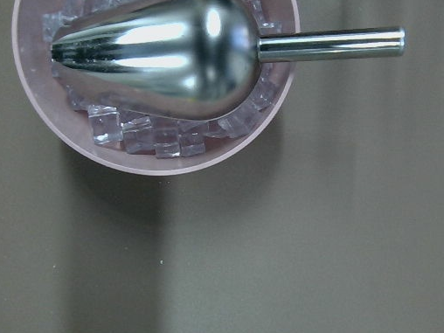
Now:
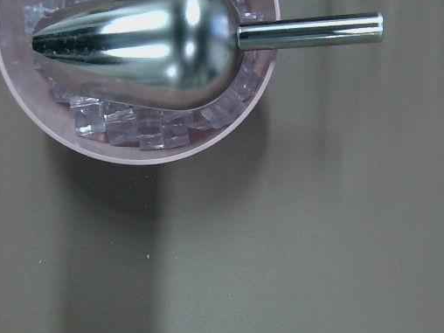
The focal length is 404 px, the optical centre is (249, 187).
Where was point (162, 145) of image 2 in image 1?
[178, 153]
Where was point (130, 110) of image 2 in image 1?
[147, 118]
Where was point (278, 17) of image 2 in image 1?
[298, 29]
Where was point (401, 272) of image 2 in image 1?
[412, 280]
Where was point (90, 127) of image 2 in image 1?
[107, 135]
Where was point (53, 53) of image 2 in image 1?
[72, 63]
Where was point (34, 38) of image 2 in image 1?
[53, 46]
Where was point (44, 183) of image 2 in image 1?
[58, 189]
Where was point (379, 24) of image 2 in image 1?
[401, 39]
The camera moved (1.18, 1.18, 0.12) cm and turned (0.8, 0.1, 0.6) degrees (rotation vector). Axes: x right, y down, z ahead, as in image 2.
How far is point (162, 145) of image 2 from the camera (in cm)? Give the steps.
In image 1: (178, 153)
Lens distortion: small
Without the rotation = (178, 153) rotated by (-0.8, -0.1, -0.6) degrees = (177, 159)
Disparity in x = 177 − 162 = 15 px
Pixels from centre = 177 − 249 = -72 px
Depth = (focal length × move right − pixels from centre × move ahead) ÷ disparity = (404 × 1.18 − (-72) × 0.12) ÷ 15 = (476.72 − (-8.64)) ÷ 15 = 485.36 ÷ 15 = 32.4 cm
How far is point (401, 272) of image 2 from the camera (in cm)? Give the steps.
In image 1: (412, 280)
Lens distortion: small
Without the rotation = (412, 280) rotated by (-0.8, -0.1, -0.6) degrees = (413, 284)
Disparity in x = 413 − 401 = 12 px
Pixels from centre = 413 − 249 = 164 px
Depth = (focal length × move right − pixels from centre × move ahead) ÷ disparity = (404 × 1.18 − 164 × 0.12) ÷ 12 = (476.72 − 19.68) ÷ 12 = 457.04 ÷ 12 = 38.1 cm
